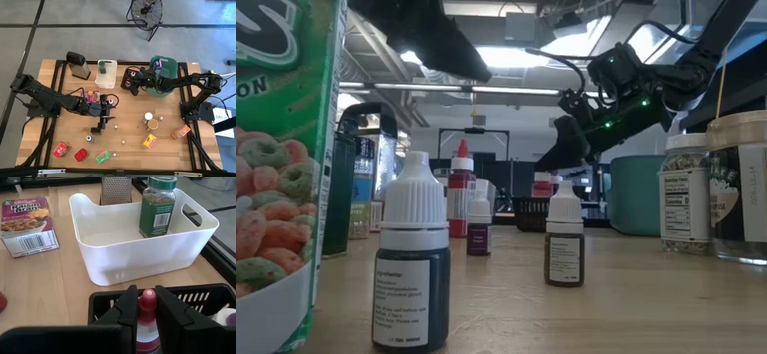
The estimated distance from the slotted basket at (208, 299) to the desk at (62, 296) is 7.4 in.
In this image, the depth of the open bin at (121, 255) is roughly 7.7 in.
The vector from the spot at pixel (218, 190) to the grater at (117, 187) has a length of 121.2 in.
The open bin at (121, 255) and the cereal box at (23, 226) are 7.0 in apart.
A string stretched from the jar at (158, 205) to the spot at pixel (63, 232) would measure 7.4 in.
